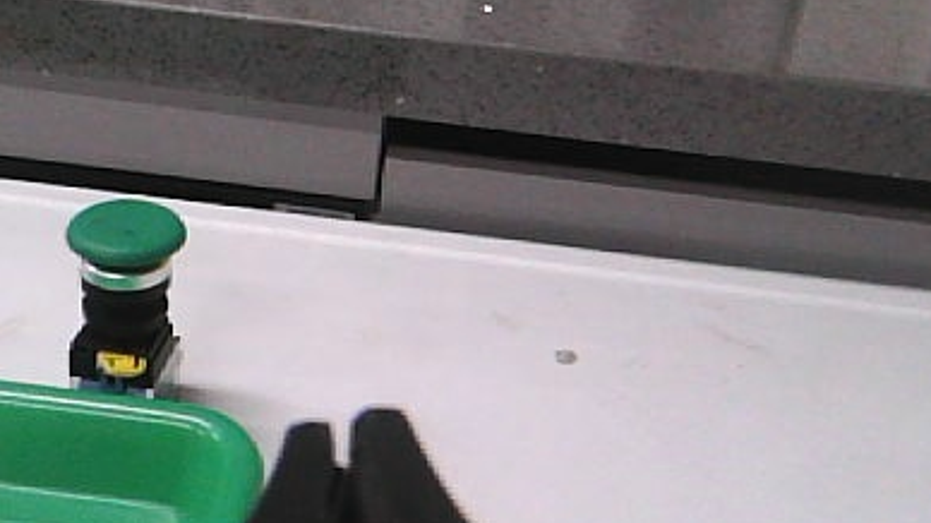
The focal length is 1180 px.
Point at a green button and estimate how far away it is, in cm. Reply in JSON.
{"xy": [121, 233], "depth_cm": 37.7}
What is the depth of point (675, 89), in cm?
50.1
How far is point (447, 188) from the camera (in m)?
0.553
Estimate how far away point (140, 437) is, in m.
0.373
